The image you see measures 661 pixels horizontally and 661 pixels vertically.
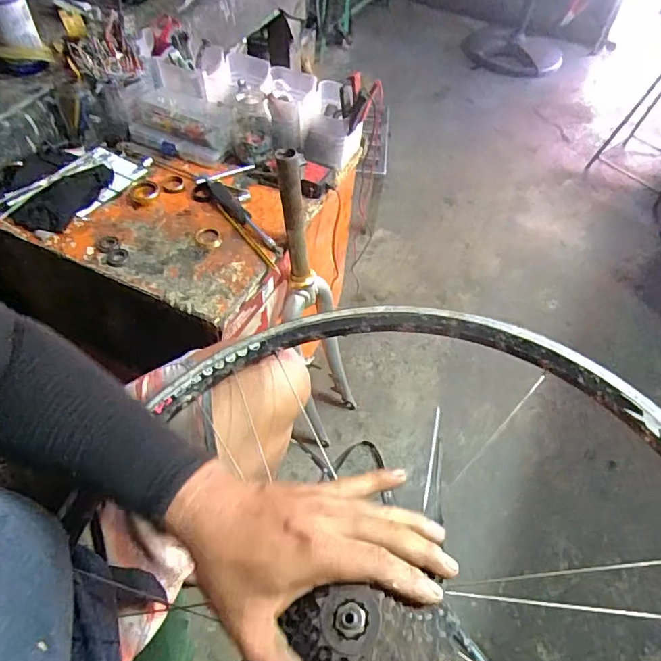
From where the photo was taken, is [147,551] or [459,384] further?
[459,384]

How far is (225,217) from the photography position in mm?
753

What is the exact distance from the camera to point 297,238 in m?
0.723

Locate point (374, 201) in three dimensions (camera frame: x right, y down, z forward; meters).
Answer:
(0.123, -0.363, 1.429)

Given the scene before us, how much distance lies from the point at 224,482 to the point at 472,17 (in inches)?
99.66

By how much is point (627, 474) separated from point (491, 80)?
1601 millimetres

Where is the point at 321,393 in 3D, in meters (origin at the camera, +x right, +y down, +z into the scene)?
(-0.020, 0.138, 1.122)

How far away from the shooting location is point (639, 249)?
1501 mm

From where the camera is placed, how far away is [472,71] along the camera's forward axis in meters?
2.014

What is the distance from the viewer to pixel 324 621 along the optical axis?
314 mm

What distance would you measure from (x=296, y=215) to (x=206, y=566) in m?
0.479

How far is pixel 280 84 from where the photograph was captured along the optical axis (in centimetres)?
85.4

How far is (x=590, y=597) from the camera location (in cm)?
93.1

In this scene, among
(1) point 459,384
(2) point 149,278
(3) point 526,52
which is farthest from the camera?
(3) point 526,52

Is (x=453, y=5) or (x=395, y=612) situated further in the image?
(x=453, y=5)

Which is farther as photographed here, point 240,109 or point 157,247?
point 240,109

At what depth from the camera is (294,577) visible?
0.316 m

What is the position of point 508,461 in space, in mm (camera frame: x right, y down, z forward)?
(381, 281, 1084)

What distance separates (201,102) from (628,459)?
1.114 meters

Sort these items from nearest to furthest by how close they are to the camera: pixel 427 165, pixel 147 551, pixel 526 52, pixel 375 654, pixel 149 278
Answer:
pixel 375 654 < pixel 147 551 < pixel 149 278 < pixel 427 165 < pixel 526 52

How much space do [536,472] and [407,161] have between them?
1.119m

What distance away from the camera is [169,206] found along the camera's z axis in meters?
0.788

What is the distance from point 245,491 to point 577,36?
8.012ft
